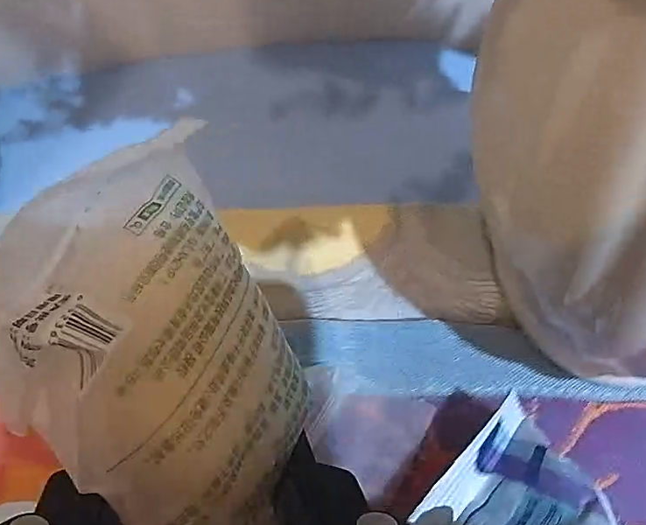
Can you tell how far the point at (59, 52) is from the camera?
23.7cm

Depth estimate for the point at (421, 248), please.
16.1cm

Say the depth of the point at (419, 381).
13.7cm

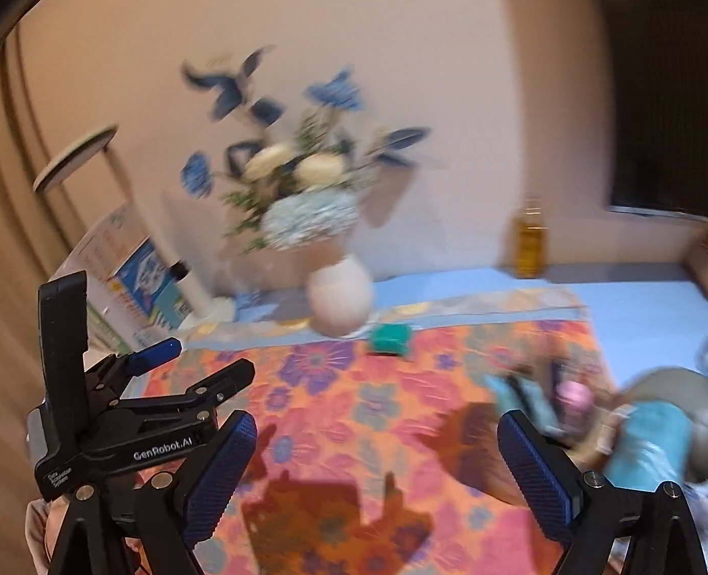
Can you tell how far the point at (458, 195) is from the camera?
42.6cm

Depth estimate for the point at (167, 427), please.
12.9cm

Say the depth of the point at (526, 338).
35.3cm

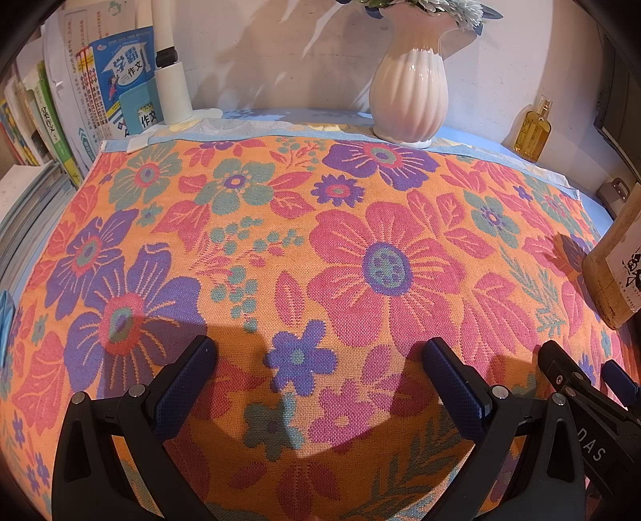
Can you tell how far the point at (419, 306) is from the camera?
12.2cm

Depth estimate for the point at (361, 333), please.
11.4cm

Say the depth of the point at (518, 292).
12.7cm

